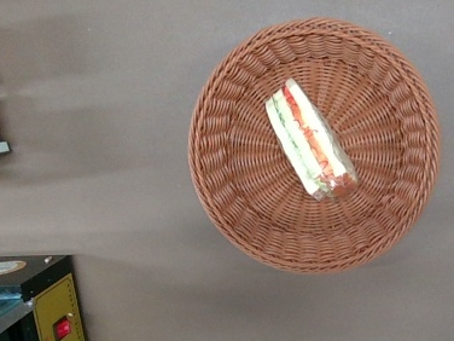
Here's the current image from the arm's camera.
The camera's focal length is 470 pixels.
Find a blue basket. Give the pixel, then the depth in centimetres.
The camera can't see the blue basket from here.

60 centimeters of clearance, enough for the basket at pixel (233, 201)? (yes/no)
yes

